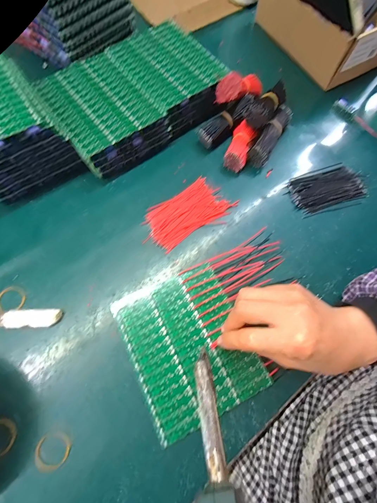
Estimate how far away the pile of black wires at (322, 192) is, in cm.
36.8
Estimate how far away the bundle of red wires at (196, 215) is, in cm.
34.2
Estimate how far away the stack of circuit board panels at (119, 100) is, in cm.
38.5
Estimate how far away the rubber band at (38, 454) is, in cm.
24.6
